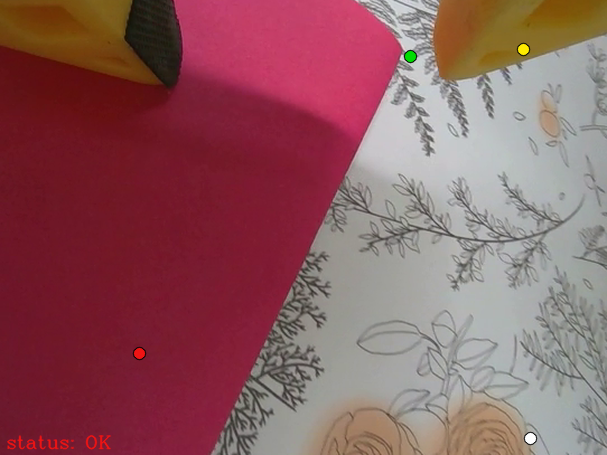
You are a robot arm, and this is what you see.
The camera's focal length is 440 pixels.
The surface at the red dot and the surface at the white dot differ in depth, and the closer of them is the surface at the red dot.
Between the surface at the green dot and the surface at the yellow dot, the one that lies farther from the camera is the surface at the green dot.
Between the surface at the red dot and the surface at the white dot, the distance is 0.116m.
